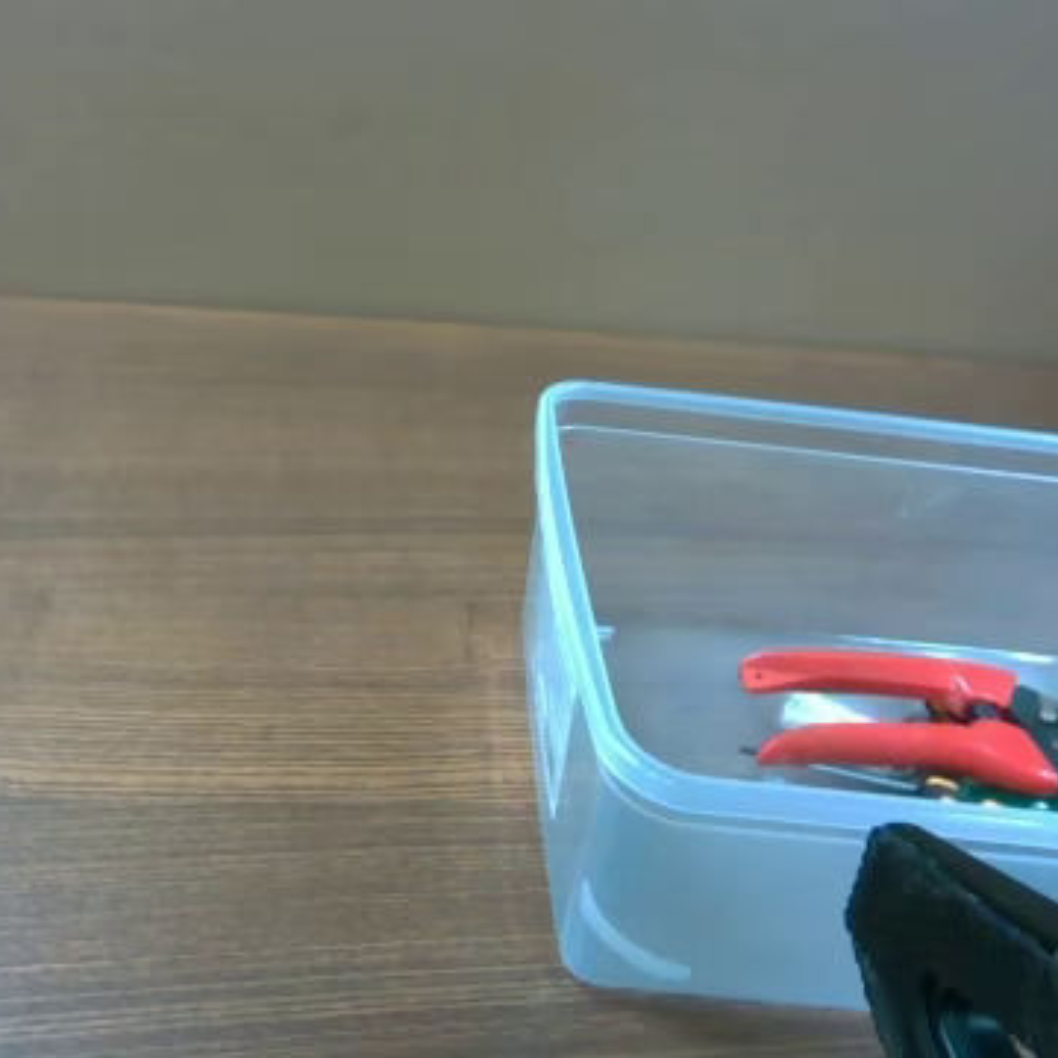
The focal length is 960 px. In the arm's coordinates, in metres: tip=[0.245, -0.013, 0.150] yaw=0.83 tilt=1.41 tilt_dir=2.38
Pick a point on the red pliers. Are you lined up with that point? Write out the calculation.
Red pliers: at (1012, 739)
Going straight down, the gripper lands: below the picture
Gap right in the picture ≈ 0.216 m
Gap up in the picture ≈ 0.158 m
Picture right, in the arm's axes = (cos(yaw), sin(yaw)) = (cos(0.83), sin(0.83)) = (0.675, 0.738)
Picture up, in the arm's axes = (-sin(yaw), cos(yaw)) = (-0.738, 0.675)
Move = gap right · picture right + gap up · picture up = 0.216 · (0.675, 0.738) + 0.158 · (-0.738, 0.675) = (0.029, 0.266) m
Goal = tip + move = (0.245, -0.013) + (0.029, 0.266) = (0.274, 0.253) m
Distance to move = √(0.029² + 0.266²) = 0.268 m
Lined up (within 0.02 m)? 0.268 ≥ 0.02, so no
